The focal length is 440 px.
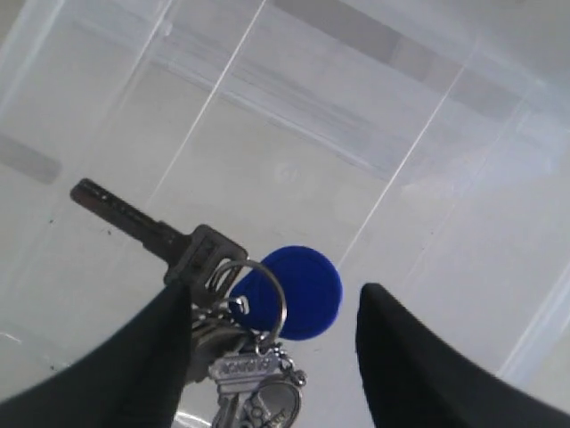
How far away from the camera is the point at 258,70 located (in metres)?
0.30

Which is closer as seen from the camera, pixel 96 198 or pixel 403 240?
pixel 96 198

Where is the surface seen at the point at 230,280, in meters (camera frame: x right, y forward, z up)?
(-0.018, 0.146, -0.028)

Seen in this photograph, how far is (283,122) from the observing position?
297mm

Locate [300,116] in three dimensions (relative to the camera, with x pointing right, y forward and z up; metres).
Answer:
(0.011, 0.300, 0.054)

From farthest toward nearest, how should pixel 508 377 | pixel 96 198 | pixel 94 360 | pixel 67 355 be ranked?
pixel 508 377 → pixel 67 355 → pixel 96 198 → pixel 94 360

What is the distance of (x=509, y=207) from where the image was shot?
0.32 metres

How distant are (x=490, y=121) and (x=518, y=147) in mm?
29

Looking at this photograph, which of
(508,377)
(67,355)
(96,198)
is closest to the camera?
(96,198)

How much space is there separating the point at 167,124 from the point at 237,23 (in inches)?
3.37

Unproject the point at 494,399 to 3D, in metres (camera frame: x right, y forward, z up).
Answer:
(0.032, 0.067, -0.031)

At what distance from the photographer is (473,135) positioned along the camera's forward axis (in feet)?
1.07

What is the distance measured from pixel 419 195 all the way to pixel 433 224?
2.2 cm

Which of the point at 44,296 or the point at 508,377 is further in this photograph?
the point at 508,377

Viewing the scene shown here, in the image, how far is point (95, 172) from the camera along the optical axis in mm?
270

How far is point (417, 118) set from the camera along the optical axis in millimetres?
319

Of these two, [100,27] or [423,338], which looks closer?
[423,338]

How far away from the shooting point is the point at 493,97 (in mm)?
334

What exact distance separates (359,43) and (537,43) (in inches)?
5.87

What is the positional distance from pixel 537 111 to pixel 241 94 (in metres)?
0.23

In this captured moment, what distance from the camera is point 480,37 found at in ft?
1.12

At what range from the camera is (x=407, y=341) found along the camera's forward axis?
3.40 inches

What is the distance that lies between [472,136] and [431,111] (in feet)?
0.12
